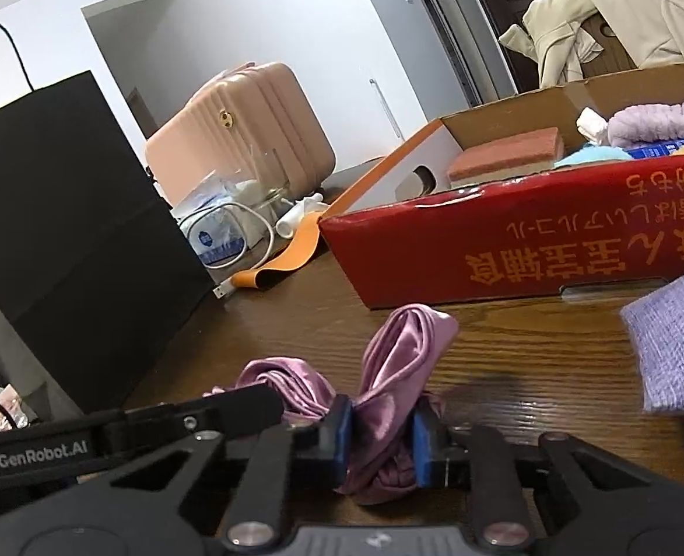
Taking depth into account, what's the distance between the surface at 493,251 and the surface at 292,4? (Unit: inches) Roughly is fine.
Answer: 122 inches
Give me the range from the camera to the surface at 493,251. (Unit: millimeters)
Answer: 210 millimeters
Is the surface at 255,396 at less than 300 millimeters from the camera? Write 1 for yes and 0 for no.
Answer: 1
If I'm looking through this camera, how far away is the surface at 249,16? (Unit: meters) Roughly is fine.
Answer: 2.81 meters
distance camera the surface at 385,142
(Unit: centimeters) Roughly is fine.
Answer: 295 centimeters
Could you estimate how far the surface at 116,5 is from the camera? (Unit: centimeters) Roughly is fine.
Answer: 256 centimeters
